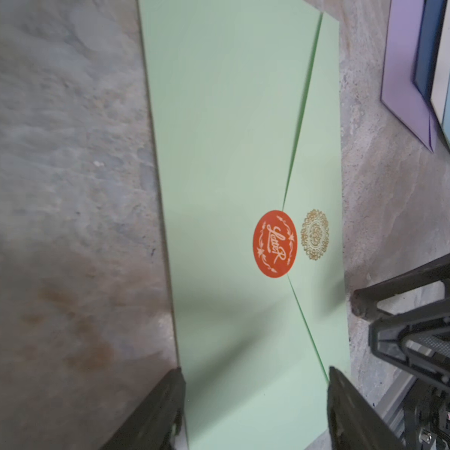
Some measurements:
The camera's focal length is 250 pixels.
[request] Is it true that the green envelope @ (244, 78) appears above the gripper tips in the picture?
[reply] Yes.
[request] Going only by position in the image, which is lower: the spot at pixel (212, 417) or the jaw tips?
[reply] The spot at pixel (212, 417).
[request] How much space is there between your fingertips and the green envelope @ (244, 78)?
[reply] Roughly 110 mm.
